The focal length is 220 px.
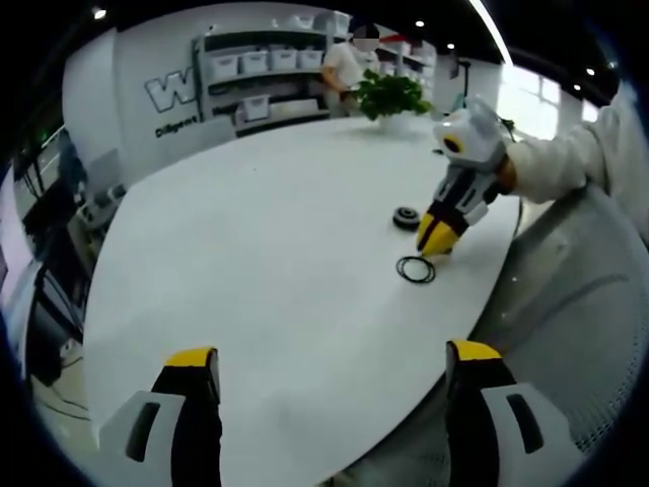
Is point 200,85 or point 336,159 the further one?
point 200,85

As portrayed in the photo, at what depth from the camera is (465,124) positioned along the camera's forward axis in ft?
0.54

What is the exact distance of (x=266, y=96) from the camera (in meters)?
1.86

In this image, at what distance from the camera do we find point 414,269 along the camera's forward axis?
252 millimetres

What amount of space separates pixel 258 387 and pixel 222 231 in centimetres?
25.4

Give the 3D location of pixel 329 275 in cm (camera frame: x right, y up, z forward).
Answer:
(0.0, -3.1, 25.0)

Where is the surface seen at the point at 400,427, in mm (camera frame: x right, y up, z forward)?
(59, -148, 125)

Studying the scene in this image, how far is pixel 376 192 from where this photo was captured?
0.41 meters

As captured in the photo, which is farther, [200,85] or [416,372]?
[200,85]

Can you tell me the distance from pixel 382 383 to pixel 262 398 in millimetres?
104

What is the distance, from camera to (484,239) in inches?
11.36

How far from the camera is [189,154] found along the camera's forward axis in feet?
2.97

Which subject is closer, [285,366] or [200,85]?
[285,366]

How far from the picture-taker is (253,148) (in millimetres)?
732

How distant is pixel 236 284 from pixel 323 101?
3.06 m

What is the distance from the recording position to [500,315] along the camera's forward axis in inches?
7.80

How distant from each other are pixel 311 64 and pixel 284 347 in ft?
8.56
